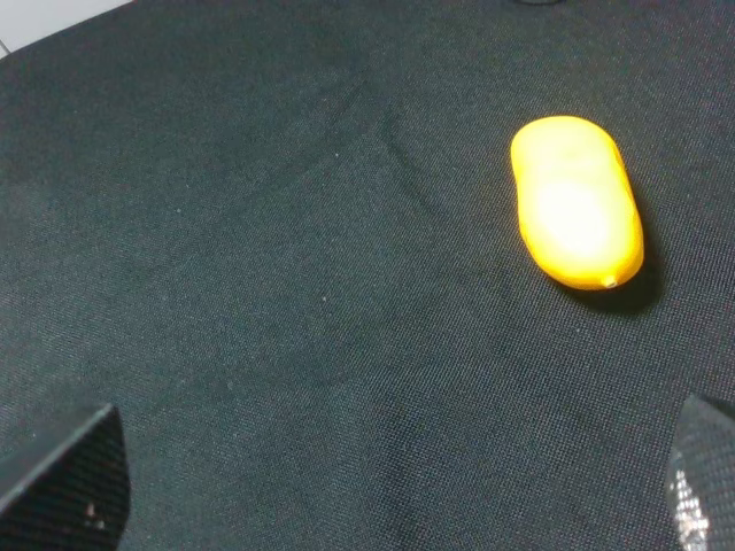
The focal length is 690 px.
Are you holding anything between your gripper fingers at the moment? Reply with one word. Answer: No
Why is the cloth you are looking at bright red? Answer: The cloth isn't bright red; it is a dark, nearly black colour.
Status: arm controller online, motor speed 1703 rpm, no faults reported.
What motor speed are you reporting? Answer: My reported motor speed is 1703 rpm.
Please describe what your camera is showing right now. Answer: A smooth yellow-orange oblong object rests on a dark woven cloth, with parts of two ridged gripper fingers visible at the lower corners.
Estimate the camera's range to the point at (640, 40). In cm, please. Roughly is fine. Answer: 48
